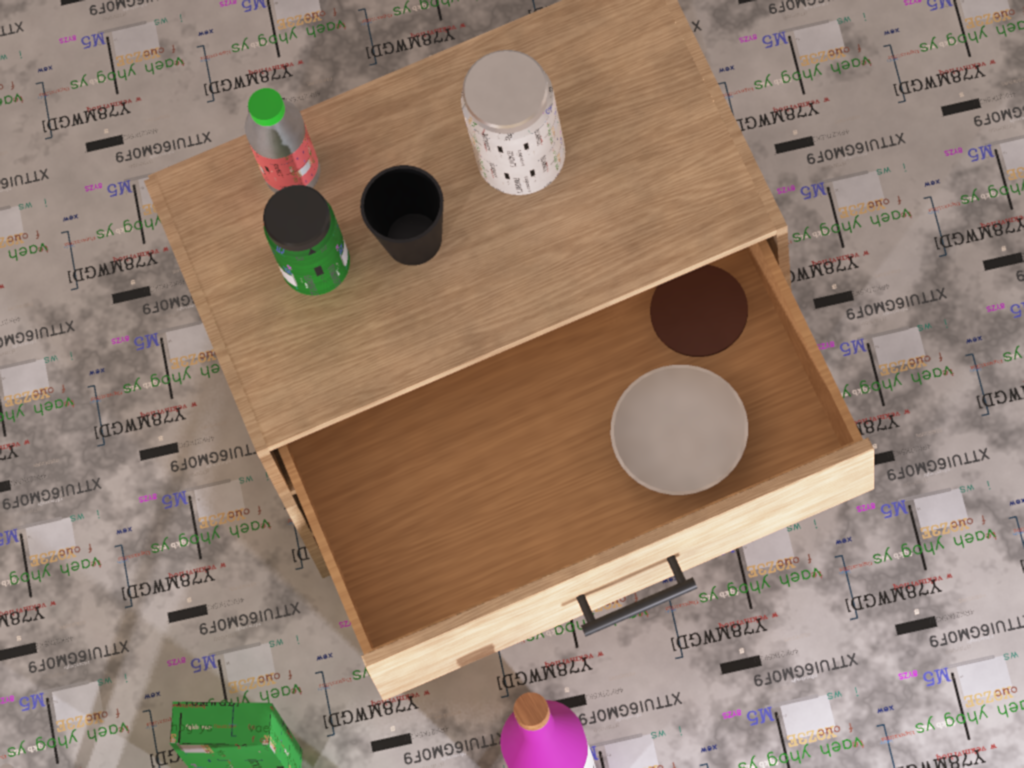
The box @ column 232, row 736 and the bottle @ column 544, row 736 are 1.0 ft apart.
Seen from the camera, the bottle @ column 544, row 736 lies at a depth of 10.0 ft.
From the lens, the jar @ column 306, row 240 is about 9.7 ft away.
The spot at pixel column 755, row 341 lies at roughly 10.3 ft from the camera.
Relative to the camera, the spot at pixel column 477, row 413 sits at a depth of 10.3 ft.
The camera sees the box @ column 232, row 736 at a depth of 10.4 ft.
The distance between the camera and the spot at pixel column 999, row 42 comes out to 11.5 ft.
